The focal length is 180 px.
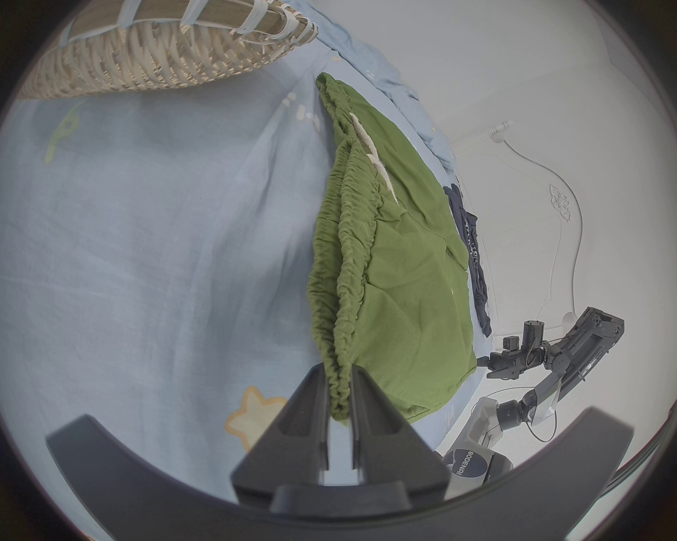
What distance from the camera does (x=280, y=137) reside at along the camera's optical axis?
4.75 inches

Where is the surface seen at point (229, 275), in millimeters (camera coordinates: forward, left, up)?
(83, 54, -2)

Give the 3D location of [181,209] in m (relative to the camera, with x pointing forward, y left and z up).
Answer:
(0.071, 0.078, 0.031)

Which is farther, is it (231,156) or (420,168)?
(420,168)

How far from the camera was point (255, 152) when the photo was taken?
10.5 centimetres

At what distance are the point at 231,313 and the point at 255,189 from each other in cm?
7.4

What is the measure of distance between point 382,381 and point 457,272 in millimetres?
347

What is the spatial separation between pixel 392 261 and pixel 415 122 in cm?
75.3

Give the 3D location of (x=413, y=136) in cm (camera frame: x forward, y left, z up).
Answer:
(49.6, -24.9, 44.5)

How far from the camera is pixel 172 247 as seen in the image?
0.217 ft

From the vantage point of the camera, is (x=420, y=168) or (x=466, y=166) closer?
(x=420, y=168)

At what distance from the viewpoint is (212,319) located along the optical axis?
73 mm

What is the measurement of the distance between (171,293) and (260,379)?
60mm

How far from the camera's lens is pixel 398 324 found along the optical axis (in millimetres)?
111

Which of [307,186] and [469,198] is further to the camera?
[469,198]

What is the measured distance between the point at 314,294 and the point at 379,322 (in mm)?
44

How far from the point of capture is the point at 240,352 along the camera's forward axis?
0.078 meters

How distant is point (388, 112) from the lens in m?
0.384

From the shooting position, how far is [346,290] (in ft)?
0.307

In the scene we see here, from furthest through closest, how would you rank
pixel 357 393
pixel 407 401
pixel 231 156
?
1. pixel 407 401
2. pixel 231 156
3. pixel 357 393

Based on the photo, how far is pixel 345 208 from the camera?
4.03 inches

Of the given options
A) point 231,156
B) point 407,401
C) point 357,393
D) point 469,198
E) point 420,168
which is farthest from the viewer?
point 469,198

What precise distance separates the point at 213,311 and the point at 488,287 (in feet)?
3.652
